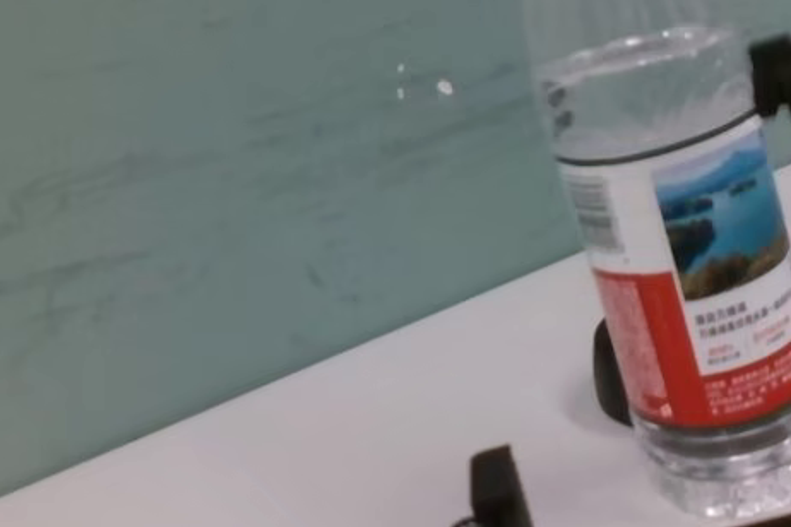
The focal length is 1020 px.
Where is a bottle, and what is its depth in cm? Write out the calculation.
Pixel: (642, 72)
Edge pixels: (563, 178), (760, 133)
Span in the image = √((760 − 563)² + (178 − 133)²) = 202 px
True span ≈ 5.9 cm
Distance from the camera = focal length × true span ÷ span in the image = 1020 × 5.9 ÷ 202 = 29.8 cm
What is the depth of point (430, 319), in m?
0.599
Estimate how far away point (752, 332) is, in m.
0.306
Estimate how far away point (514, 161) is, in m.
0.613
